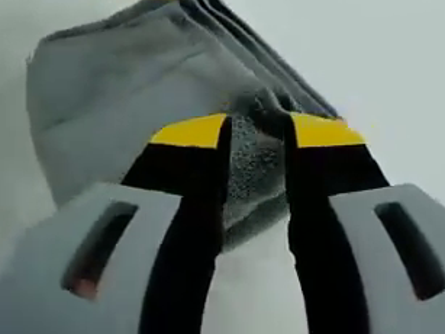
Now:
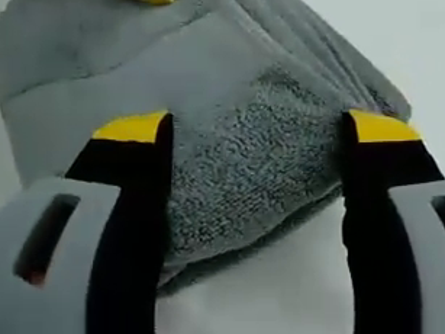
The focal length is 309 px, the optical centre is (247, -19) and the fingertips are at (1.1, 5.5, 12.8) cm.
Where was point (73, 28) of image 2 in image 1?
[93, 61]
